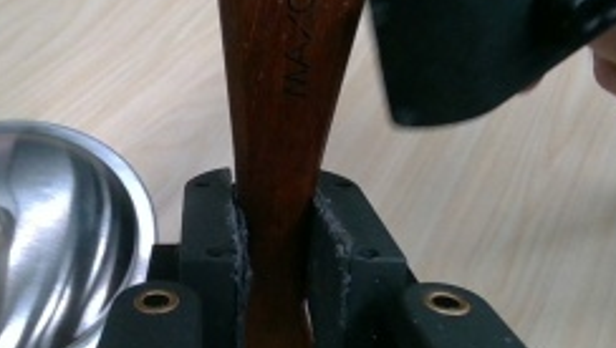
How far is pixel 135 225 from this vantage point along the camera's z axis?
24.8 cm

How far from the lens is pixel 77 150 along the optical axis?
0.268 meters

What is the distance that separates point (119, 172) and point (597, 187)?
10.15 inches

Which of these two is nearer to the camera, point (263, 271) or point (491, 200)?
point (263, 271)

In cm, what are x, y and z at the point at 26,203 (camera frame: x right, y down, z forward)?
(-13.2, 1.4, 24.0)

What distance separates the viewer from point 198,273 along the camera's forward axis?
75 mm

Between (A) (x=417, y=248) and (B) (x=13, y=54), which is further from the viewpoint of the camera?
(B) (x=13, y=54)

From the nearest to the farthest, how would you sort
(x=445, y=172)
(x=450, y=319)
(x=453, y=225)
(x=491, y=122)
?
(x=450, y=319), (x=453, y=225), (x=445, y=172), (x=491, y=122)

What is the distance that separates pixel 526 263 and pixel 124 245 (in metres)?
0.193

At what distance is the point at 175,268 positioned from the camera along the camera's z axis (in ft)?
0.276

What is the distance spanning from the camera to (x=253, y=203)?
0.298ft

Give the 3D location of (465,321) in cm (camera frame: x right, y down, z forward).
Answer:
(1.9, 1.8, 7.1)

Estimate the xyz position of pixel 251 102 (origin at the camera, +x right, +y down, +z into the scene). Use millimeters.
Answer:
(-8, -10, 80)

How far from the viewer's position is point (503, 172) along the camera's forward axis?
321 millimetres

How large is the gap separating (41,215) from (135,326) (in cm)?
20.3

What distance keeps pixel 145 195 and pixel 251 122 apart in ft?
0.632

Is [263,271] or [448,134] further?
[448,134]

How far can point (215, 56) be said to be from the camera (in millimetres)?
339

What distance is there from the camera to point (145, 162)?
277 millimetres

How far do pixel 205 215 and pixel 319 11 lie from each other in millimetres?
36

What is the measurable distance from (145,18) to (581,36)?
0.314 m

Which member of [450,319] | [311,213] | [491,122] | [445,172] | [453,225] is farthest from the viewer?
[491,122]

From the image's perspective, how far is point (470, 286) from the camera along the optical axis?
0.270 m
